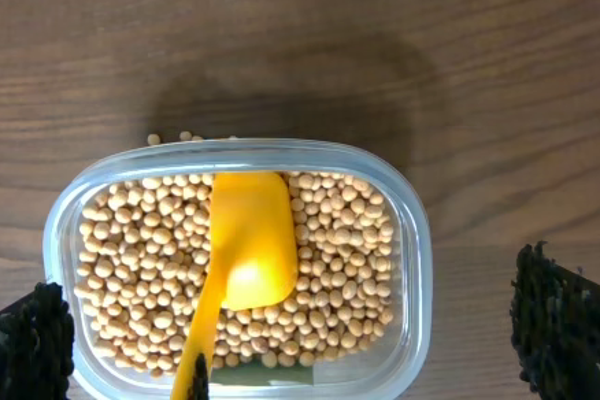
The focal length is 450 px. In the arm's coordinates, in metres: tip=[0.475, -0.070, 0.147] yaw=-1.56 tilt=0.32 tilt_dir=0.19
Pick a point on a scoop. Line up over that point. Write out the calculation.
Scoop: pixel (254, 254)
Going straight down, the gripper lands at: (289, 203)
Offset right in the image ≈ -0.014 m
Offset up in the image ≈ -0.017 m
Image right, in the arm's axes = (cos(yaw), sin(yaw)) = (cos(-1.56), sin(-1.56)) = (0.011, -1.000)
Image up, in the arm's axes = (-sin(yaw), cos(yaw)) = (1.000, 0.011)
Move = offset right · image right + offset up · image up = -0.014 · (0.011, -1.000) + (-0.017) · (1.000, 0.011) = (-0.017, 0.014) m
New position = tip + move = (0.475, -0.070) + (-0.017, 0.014) = (0.458, -0.056) m
Distance to move = √((-0.017)² + 0.014²) = 0.022 m
Already lined up (within 0.02 m)? 0.022 ≥ 0.02, so no
